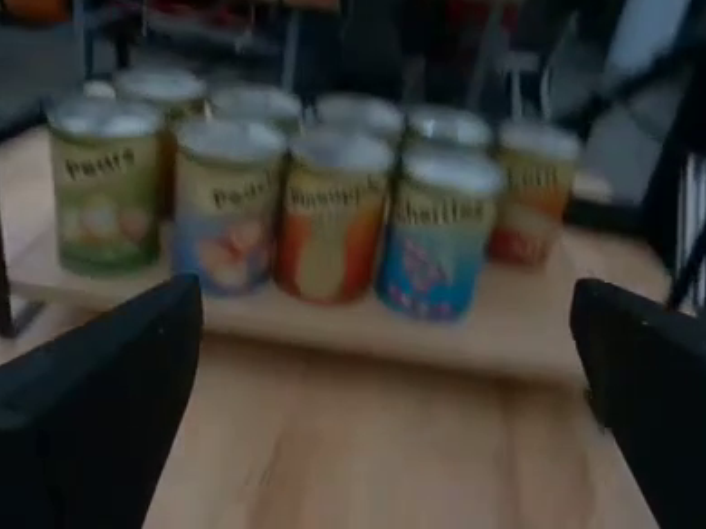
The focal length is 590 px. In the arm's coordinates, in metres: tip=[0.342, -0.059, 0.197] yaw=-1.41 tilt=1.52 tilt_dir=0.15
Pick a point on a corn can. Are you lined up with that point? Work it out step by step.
Corn can: at (538, 154)
Spot straight below the gripper: below the picture
Error right in the picture ≈ 0.139 m
Error up in the picture ≈ 0.317 m
Picture right, in the arm's axes = (cos(yaw), sin(yaw)) = (cos(-1.41), sin(-1.41)) = (0.160, -0.987)
Picture up, in the arm's axes = (-sin(yaw), cos(yaw)) = (0.987, 0.160)
Move = error right * picture right + error up * picture up = 0.139 * (0.160, -0.987) + 0.317 * (0.987, 0.160) = (0.335, -0.086) m
Target = tip + move = (0.342, -0.059) + (0.335, -0.086) = (0.677, -0.145) m
Distance to move = sqrt(0.335^2 + (-0.086)^2) = 0.346 m
Lined up (within 0.02 m)? 0.346 >= 0.02, so no
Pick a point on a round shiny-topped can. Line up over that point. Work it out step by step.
Round shiny-topped can: at (442, 218)
Spot straight below the gripper: below the picture
Error right in the picture ≈ 0.060 m
Error up in the picture ≈ 0.233 m
Picture right, in the arm's axes = (cos(yaw), sin(yaw)) = (cos(-1.41), sin(-1.41)) = (0.160, -0.987)
Picture up, in the arm's axes = (-sin(yaw), cos(yaw)) = (0.987, 0.160)
Move = error right * picture right + error up * picture up = 0.060 * (0.160, -0.987) + 0.233 * (0.987, 0.160) = (0.240, -0.022) m
Target = tip + move = (0.342, -0.059) + (0.240, -0.022) = (0.582, -0.081) m
Distance to move = sqrt(0.240^2 + (-0.022)^2) = 0.241 m
Already lined up (within 0.02 m)? 0.241 >= 0.02, so no
